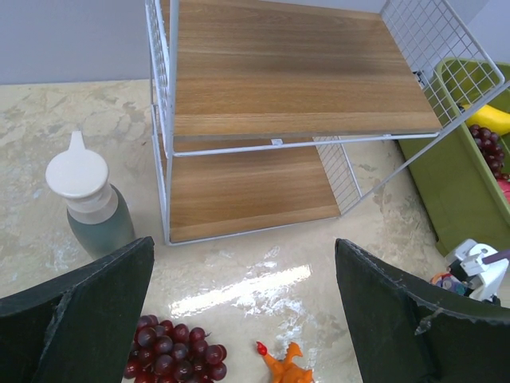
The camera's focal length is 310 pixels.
### What would you say the width of the white cap is? I need it in m. No need to be exact.
0.04 meters or so.

### which one closer to camera, the white cap or the small orange plastic creature?
I'd say the white cap.

